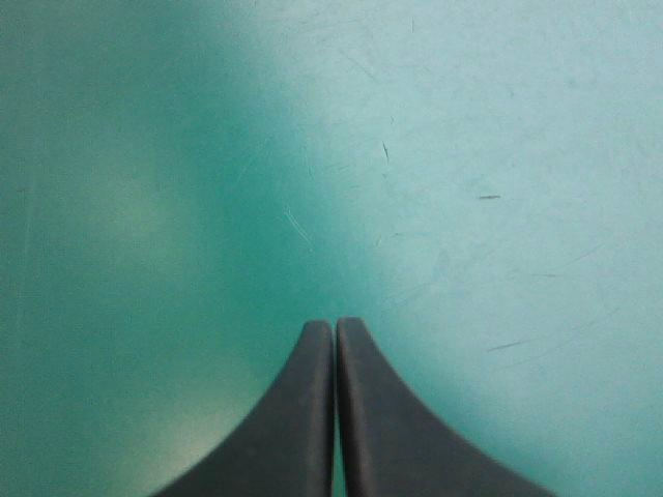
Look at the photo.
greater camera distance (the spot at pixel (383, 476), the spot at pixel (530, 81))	the spot at pixel (530, 81)
